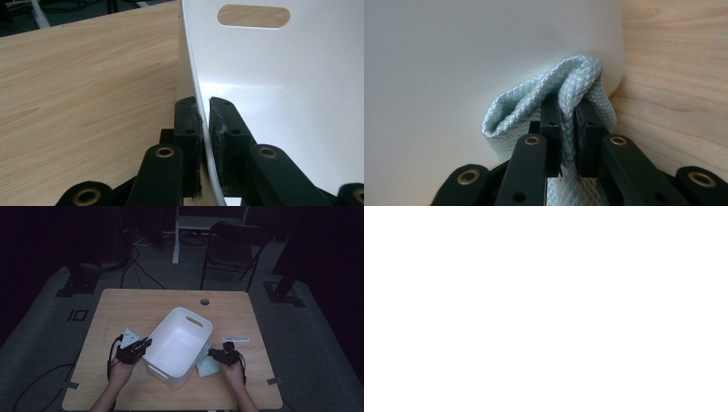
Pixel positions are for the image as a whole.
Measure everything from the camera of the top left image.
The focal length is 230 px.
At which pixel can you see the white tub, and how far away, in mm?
(326,79), 256 mm

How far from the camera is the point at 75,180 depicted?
214 millimetres

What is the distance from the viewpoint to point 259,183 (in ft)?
0.21

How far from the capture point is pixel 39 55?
0.35 meters

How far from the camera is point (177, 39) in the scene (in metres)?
0.41

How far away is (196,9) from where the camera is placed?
0.801 feet

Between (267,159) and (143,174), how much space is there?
0.04 m

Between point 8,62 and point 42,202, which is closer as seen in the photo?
point 42,202

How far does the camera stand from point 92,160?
0.23 m

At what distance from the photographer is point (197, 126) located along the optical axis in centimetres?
8.5

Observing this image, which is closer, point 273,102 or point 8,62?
point 273,102

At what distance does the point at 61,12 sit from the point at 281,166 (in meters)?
2.04

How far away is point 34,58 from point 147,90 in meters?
0.19

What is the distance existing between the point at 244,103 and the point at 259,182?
0.728 feet

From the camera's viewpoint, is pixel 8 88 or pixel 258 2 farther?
pixel 8 88

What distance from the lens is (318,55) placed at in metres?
0.26

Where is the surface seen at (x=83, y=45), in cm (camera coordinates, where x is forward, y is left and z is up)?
(37.6, 16.2, 9.5)

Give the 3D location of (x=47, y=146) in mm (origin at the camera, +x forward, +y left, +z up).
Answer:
(237, 142, -47)
